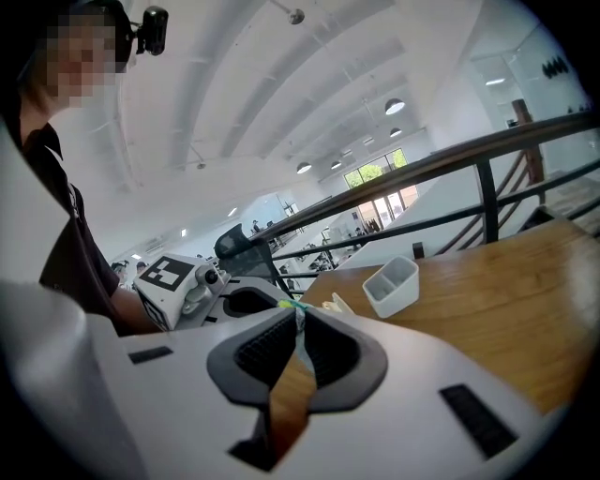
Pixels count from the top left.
Along the viewing direction, how far away is the surface at (213, 164)?
Answer: ~374 cm
How much distance separates the camera from the surface at (397, 293)?
Answer: ~25 cm
What's the camera depth reading for the surface at (294, 120)?
Answer: ~355 cm
How far back from the lens is the surface at (237, 188)?
Answer: ~449 cm
How far away from the viewer does the surface at (202, 184) sit?
Answer: ~367 cm
